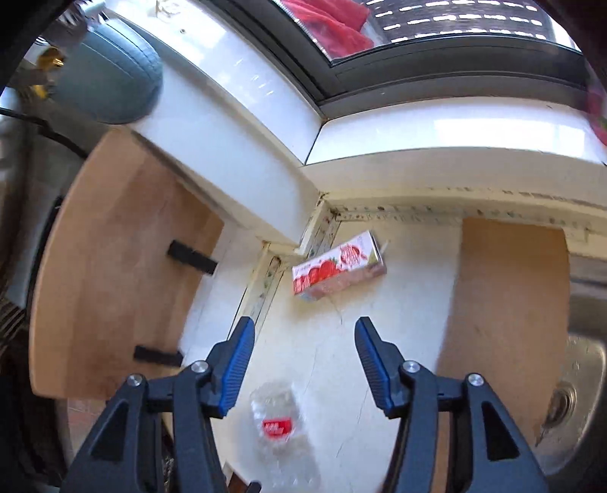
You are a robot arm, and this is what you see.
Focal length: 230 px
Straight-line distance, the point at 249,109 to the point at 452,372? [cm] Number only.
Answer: 40.6
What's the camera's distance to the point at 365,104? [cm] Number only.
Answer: 29.2
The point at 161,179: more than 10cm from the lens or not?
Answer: yes
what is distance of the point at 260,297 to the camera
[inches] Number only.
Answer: 16.7
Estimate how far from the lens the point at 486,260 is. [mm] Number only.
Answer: 219
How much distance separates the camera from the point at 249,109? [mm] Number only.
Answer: 255
